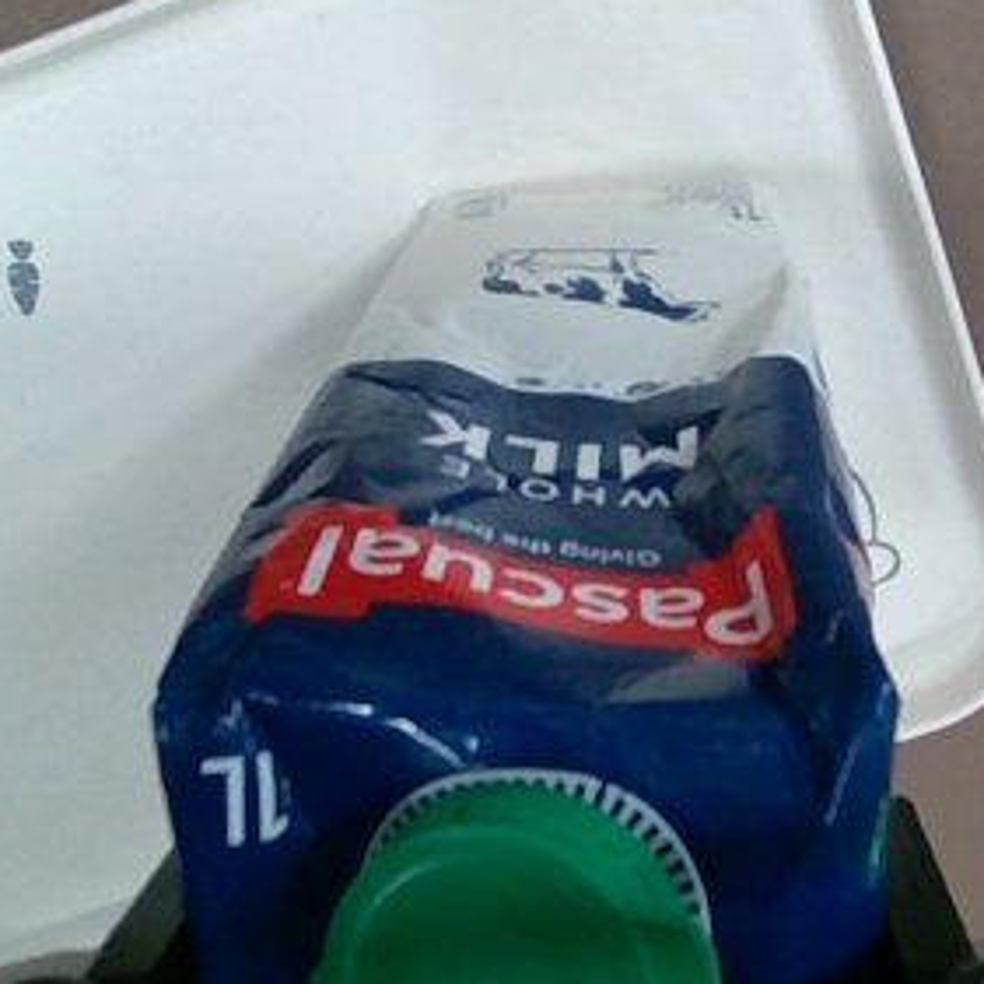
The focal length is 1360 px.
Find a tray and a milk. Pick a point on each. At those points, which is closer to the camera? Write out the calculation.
Tray: pixel (43, 562), depth ≈ 31.3 cm
Milk: pixel (530, 635), depth ≈ 12.1 cm
Compare the depths: 12.1 < 31.3
Closer to the camera: milk
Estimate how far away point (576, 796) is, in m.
0.111
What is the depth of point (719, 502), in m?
0.148
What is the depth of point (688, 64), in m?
0.286
